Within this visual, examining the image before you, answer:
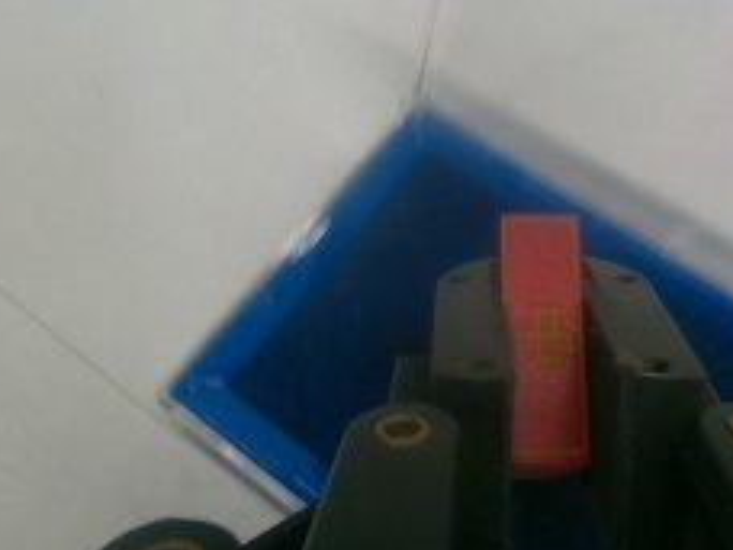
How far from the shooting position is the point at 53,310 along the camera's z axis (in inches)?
6.81

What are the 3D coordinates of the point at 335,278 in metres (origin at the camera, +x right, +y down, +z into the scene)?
(-0.006, 0.001, 0.149)

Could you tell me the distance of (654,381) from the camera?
0.070 m

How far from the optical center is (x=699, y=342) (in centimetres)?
13.3

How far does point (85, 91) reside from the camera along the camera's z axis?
196mm

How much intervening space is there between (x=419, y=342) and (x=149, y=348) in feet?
0.209

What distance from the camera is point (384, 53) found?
189 mm

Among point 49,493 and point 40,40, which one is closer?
point 49,493

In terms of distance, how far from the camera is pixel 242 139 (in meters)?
0.184

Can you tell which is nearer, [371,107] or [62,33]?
[371,107]

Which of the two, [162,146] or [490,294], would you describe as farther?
[162,146]

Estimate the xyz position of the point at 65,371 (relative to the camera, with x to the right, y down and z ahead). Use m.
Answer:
(-0.066, 0.021, 0.167)

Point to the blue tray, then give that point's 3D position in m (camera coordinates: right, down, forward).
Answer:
[326, 313], at (-0.008, 0.008, 0.146)

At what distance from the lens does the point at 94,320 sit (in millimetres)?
171

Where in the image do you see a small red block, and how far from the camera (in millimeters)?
[541,336], 89 millimeters

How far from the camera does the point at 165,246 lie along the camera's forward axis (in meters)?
0.175

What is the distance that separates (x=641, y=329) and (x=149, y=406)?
115mm

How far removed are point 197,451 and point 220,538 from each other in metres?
0.096
